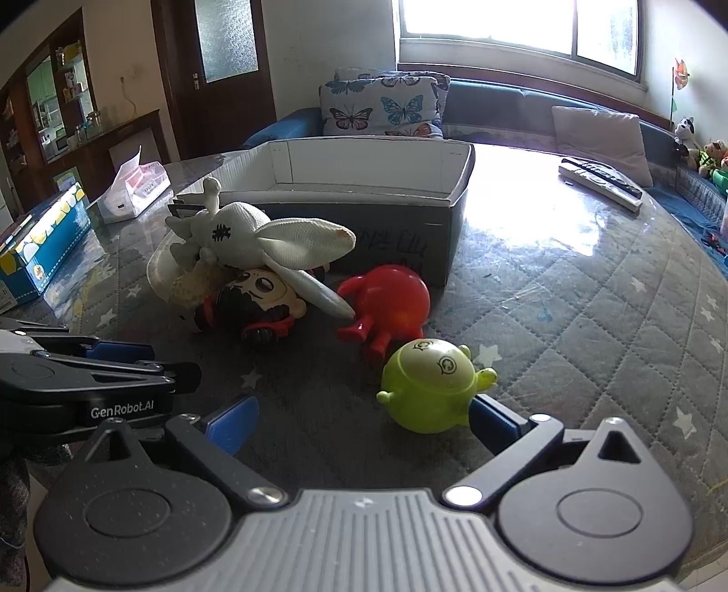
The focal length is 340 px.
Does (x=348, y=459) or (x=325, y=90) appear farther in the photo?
(x=325, y=90)

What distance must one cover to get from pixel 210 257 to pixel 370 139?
0.852 ft

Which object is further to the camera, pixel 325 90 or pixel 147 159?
pixel 147 159

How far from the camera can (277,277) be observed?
0.693 feet

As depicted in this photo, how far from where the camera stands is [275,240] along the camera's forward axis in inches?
7.61

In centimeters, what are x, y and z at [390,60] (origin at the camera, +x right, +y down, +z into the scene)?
(16.4, -147.6, 153.2)

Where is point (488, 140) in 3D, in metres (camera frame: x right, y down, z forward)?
(0.696, -0.967, 1.585)

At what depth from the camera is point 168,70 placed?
63.36 inches

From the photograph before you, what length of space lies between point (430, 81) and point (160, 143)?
1954 mm

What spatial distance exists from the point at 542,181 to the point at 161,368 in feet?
1.75

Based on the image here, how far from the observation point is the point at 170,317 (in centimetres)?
26.1

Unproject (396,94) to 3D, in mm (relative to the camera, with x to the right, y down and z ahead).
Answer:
(168, -1086, 1385)

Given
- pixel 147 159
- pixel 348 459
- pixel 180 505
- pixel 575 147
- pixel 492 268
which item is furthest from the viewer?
pixel 147 159

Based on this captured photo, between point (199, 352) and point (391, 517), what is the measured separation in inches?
8.71

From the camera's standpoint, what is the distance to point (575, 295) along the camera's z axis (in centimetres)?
24.8

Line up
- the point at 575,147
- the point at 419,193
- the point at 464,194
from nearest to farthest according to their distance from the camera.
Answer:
the point at 464,194
the point at 419,193
the point at 575,147

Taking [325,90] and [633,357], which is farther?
[325,90]

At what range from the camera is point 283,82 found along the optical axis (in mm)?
1672

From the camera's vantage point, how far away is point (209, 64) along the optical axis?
1819 mm

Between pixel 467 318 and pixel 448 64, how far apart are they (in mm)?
2239

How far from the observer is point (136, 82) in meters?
1.62

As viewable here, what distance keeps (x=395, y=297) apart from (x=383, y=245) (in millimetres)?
67

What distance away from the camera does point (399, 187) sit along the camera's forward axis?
40.2cm
